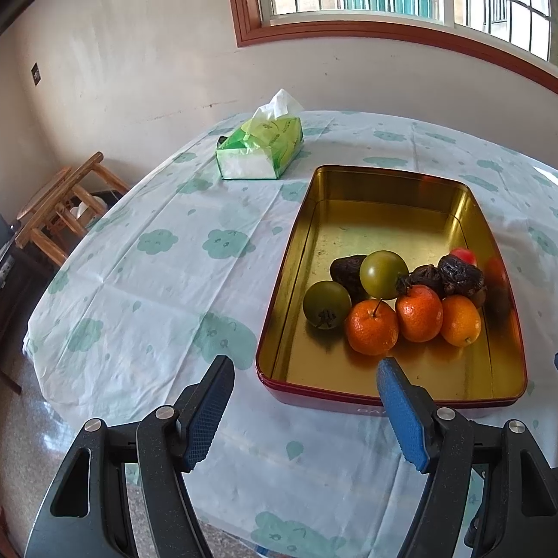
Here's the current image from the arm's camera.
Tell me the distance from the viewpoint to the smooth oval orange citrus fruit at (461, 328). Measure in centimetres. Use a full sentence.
The distance between the lens and the smooth oval orange citrus fruit at (461, 328) is 16.7 centimetres.
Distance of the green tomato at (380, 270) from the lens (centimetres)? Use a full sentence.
The green tomato at (380, 270) has a depth from the camera of 17.2 centimetres.
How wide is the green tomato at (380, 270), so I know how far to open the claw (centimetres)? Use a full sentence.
The breadth of the green tomato at (380, 270) is about 2.6 centimetres.
